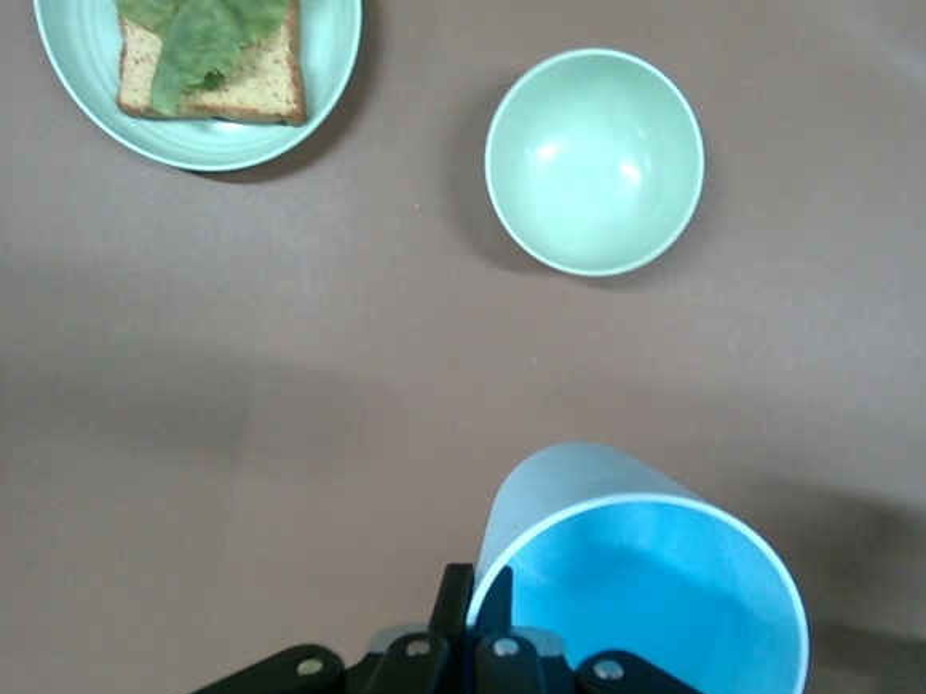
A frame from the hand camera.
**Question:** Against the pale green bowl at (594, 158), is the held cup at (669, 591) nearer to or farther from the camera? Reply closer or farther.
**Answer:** closer

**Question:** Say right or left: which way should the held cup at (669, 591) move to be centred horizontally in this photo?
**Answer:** left

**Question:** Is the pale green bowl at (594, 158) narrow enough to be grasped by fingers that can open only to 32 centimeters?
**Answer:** yep

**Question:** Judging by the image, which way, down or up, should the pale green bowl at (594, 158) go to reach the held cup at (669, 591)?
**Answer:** down

